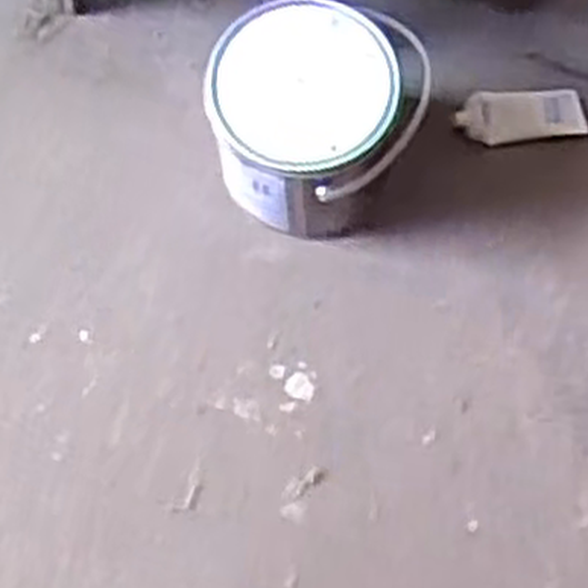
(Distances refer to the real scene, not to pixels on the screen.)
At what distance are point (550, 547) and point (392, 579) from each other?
0.136 meters

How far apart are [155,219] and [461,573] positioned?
42.0 centimetres

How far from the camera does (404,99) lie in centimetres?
97.4

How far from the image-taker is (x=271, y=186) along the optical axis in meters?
0.952

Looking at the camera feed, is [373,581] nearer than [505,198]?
Yes

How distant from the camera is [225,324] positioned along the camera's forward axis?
1.046 meters

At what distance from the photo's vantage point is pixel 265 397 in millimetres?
1025

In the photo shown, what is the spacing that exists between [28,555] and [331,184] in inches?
16.01

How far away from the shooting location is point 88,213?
43.32 inches

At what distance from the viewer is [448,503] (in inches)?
39.32

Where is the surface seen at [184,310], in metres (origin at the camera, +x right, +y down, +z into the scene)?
(-0.098, 0.015, 1.064)

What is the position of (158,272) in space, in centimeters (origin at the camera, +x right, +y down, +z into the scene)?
(-12.4, -2.0, 108.3)

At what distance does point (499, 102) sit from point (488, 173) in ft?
0.220

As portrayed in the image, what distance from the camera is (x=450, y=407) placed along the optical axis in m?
1.023

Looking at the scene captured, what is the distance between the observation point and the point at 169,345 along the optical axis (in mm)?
1050

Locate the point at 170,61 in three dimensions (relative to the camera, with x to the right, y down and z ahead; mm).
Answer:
(-115, -219, 1106)

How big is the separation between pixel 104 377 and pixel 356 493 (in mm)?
245

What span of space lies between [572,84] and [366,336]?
0.306m

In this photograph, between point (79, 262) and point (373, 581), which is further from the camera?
point (79, 262)

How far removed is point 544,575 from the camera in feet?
3.216
